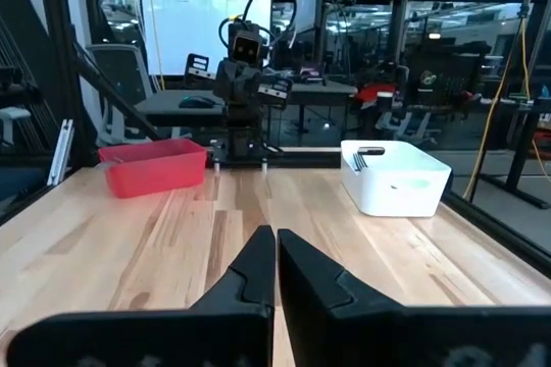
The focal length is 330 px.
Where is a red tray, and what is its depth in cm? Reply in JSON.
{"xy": [159, 166], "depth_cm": 60.2}
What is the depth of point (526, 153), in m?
2.913
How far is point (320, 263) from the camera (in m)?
0.078
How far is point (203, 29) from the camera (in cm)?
286.5
